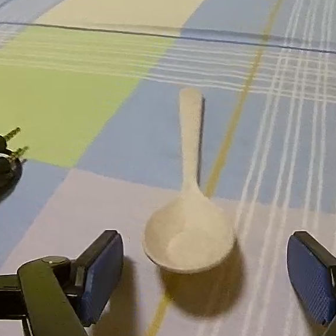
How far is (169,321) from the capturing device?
0.151m

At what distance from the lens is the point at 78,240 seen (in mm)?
182

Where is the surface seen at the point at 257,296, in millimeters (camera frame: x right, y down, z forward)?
(32, 48, 155)

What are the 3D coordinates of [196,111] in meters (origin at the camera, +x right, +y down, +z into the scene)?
(0.016, -0.032, 0.249)

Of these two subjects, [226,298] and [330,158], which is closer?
[226,298]

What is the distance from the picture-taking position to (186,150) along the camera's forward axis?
0.726ft

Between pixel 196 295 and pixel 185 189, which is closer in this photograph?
pixel 196 295

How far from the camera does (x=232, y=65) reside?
0.963ft

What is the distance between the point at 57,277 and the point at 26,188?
4.74 inches

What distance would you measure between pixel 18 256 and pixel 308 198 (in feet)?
0.423

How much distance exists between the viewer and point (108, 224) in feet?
0.617

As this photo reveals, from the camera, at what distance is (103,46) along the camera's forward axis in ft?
1.081

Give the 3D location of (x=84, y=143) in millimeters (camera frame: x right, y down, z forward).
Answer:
(-45, -13, 235)

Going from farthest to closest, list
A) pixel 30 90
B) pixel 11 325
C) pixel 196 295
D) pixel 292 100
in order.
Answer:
1. pixel 30 90
2. pixel 292 100
3. pixel 196 295
4. pixel 11 325

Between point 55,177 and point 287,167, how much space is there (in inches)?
4.48

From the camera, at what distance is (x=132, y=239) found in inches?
7.11

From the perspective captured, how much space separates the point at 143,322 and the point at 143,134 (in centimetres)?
11.4

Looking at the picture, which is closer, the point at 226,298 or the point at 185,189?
the point at 226,298

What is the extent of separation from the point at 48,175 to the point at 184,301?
0.099 m

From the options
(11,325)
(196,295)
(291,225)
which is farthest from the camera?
(291,225)

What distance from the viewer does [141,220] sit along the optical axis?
0.189 meters

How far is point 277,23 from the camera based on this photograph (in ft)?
1.129

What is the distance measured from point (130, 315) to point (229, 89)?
0.164 metres
